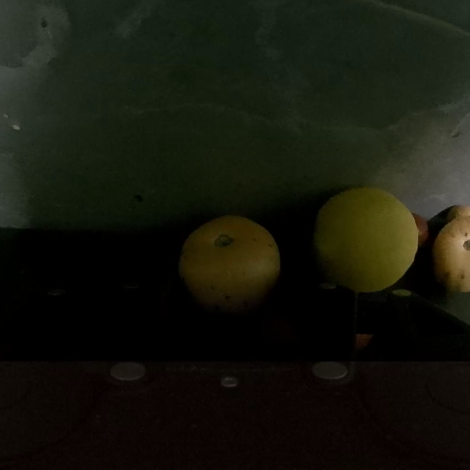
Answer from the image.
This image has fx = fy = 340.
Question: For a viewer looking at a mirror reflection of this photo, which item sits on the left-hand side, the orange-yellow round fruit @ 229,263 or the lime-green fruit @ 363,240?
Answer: the lime-green fruit

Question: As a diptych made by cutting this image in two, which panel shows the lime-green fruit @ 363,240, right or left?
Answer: right

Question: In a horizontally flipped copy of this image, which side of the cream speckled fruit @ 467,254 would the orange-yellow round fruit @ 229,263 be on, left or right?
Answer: right

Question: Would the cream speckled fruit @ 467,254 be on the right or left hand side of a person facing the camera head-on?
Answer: left

